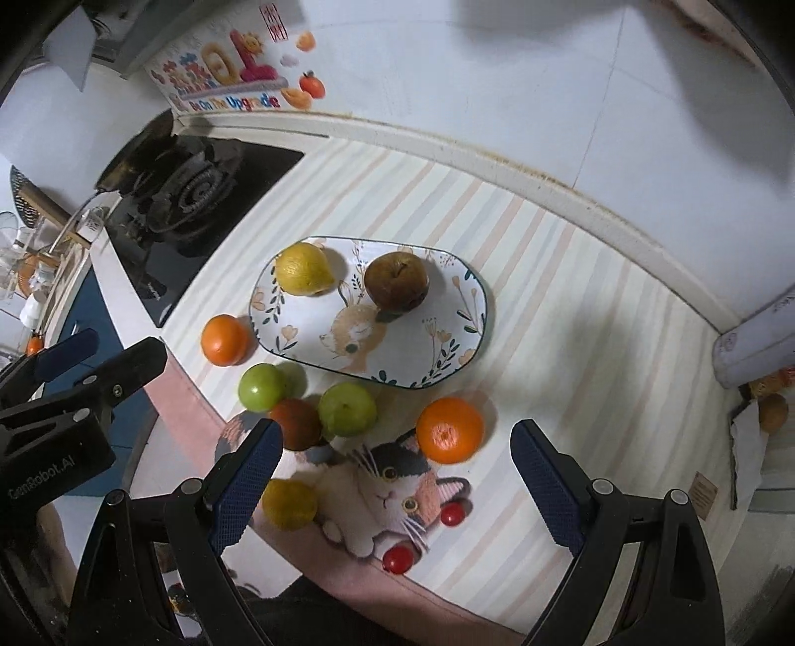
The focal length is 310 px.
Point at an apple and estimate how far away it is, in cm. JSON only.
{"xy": [396, 281], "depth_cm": 29.3}
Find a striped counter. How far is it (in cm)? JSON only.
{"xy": [570, 318], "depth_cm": 31.5}
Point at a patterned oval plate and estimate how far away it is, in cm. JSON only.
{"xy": [447, 343], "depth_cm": 31.9}
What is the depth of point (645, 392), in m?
0.271
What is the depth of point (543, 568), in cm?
23.3
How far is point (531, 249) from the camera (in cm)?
34.8
